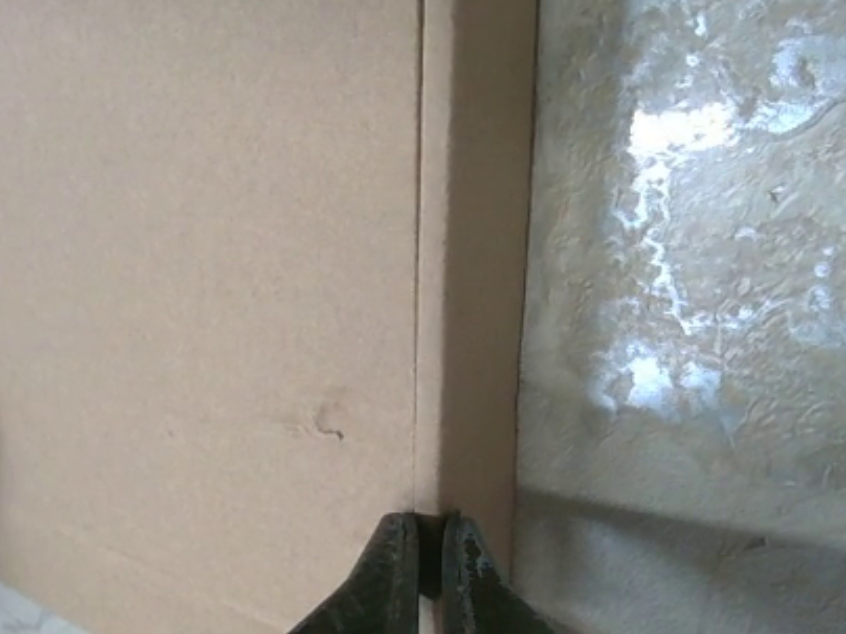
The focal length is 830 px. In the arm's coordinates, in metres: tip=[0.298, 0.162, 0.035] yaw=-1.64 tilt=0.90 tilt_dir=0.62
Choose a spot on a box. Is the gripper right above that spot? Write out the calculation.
Box: at (199, 191)
Where the gripper would land: (506, 501)
Error right in the image ≈ -0.049 m
Error up in the image ≈ 0.061 m
Image right, in the arm's axes = (cos(yaw), sin(yaw)) = (cos(-1.64), sin(-1.64)) = (-0.069, -0.998)
Image up, in the arm's axes = (-sin(yaw), cos(yaw)) = (0.998, -0.069)
Move = error right · image right + error up · image up = -0.049 · (-0.069, -0.998) + 0.061 · (0.998, -0.069) = (0.064, 0.045) m
Target = tip + move = (0.298, 0.162) + (0.064, 0.045) = (0.362, 0.207) m
Length of the move = √(0.064² + 0.045²) = 0.078 m
Lined up (within 0.02 m)? 0.078 ≥ 0.02, so no
